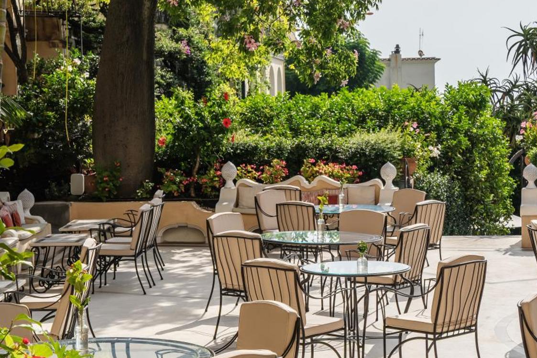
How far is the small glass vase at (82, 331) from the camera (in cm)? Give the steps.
Endpoints: (83, 309), (83, 353)
Real span ~ 20.4 cm
Span in pixels = 353 - 309 = 44 px
Focal length ~ 900 px
Depth = focal length * real span / span in pixels = 900 * 20.4 / 44 = 417.3 cm
